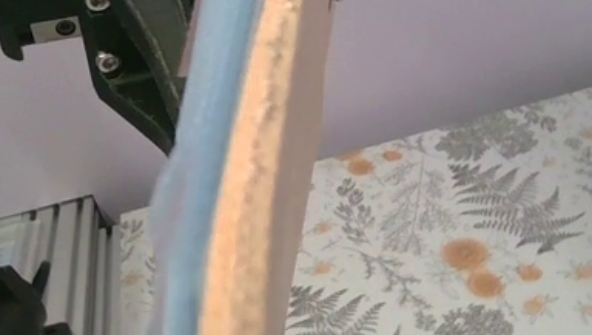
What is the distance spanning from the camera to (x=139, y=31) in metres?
0.133

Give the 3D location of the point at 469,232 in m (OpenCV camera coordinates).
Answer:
(0.162, 0.061, 0.646)

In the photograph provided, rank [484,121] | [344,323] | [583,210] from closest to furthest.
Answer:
[344,323], [583,210], [484,121]

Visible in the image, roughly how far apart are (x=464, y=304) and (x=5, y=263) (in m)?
0.487

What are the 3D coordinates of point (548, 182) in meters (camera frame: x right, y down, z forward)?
(0.249, 0.015, 0.685)

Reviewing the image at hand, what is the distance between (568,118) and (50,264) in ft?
1.947

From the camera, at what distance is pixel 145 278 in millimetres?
665

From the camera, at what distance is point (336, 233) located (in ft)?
2.205

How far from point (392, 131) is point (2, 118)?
0.463 meters

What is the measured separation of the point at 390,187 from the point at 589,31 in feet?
1.058

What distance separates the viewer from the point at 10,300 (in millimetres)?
465

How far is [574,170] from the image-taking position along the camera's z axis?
0.693 m

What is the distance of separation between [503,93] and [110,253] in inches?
20.03

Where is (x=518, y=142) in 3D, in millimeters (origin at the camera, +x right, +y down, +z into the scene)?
(240, -27, 746)

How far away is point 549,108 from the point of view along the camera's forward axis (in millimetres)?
787

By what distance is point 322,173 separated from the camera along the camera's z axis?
76.0 cm

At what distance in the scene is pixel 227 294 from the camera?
2.53 inches

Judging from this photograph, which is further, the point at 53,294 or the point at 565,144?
the point at 565,144

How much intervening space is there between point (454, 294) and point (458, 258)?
44 mm

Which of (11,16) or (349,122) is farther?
(349,122)

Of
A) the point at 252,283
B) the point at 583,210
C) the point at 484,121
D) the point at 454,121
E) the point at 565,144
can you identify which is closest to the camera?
the point at 252,283

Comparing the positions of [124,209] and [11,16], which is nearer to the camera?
[11,16]

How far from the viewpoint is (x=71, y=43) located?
685 millimetres
